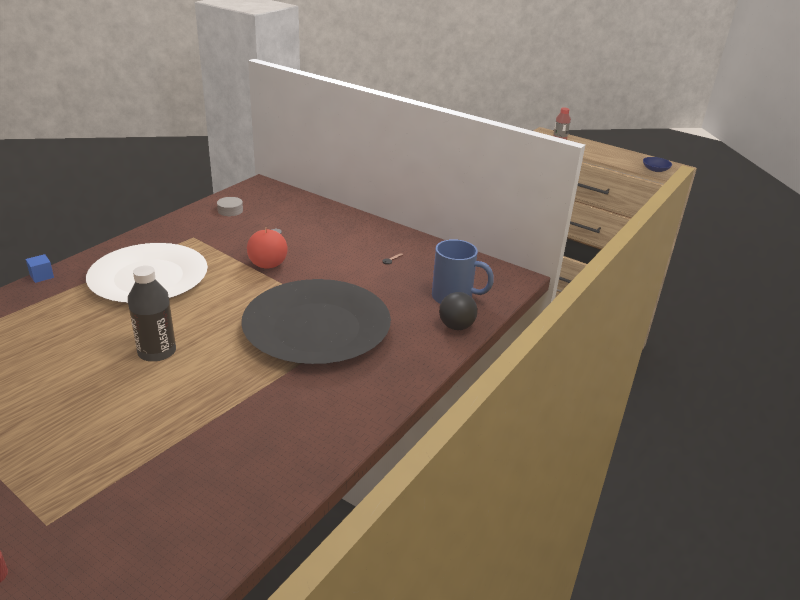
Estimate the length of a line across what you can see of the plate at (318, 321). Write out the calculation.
Real size ≈ 24.2 cm
Edge pixels: (242, 321), (390, 321)
Size in the image = 390 - 242 = 148 px
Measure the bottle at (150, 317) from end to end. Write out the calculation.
Real size ≈ 15.1 cm
Edge pixels: (142, 266), (158, 360)
Size in the image = √((158 - 142)² + (360 - 266)²) = 95 px
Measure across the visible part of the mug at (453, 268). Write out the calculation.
Real size ≈ 9.0 cm
Edge pixels: (433, 273), (484, 263)
Size in the image = √((484 - 433)² + (273 - 263)²) = 52 px
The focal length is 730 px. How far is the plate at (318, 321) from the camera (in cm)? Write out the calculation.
Depth = focal length · real size / size in the image = 730 · 24.2 / 148 = 119.4 cm
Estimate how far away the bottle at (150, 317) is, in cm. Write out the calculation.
Depth = focal length · real size / size in the image = 730 · 15.1 / 95 = 116.0 cm
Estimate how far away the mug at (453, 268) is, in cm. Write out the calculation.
Depth = focal length · real size / size in the image = 730 · 9.0 / 52 = 126.3 cm
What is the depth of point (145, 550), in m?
0.834
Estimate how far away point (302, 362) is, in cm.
110.3
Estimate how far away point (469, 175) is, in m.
1.398
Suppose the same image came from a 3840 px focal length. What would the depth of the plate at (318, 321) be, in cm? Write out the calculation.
Depth = focal length · real size / size in the image = 3840 · 24.2 / 148 = 627.9 cm
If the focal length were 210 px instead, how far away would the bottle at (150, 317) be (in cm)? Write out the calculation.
Depth = focal length · real size / size in the image = 210 · 15.1 / 95 = 33.4 cm
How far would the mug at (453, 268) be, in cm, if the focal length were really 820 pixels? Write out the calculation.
Depth = focal length · real size / size in the image = 820 · 9.0 / 52 = 141.9 cm
